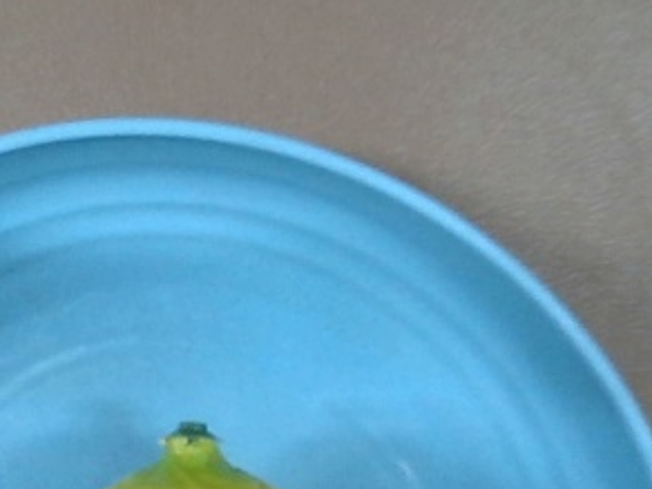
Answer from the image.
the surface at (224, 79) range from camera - 17.1 centimeters.
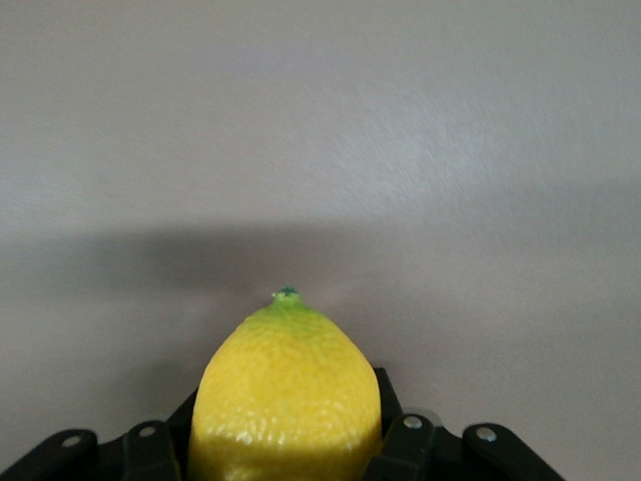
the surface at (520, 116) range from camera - 17.0 centimeters.
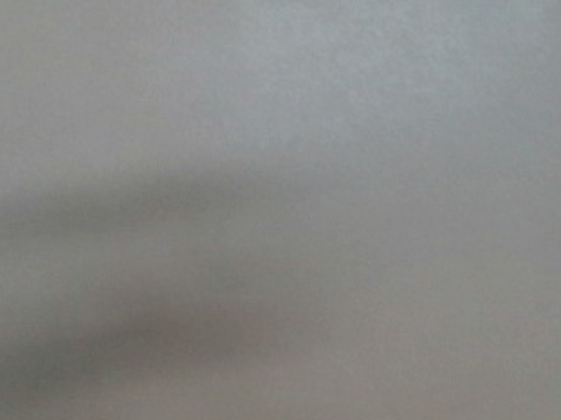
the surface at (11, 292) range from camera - 46.7 centimeters.
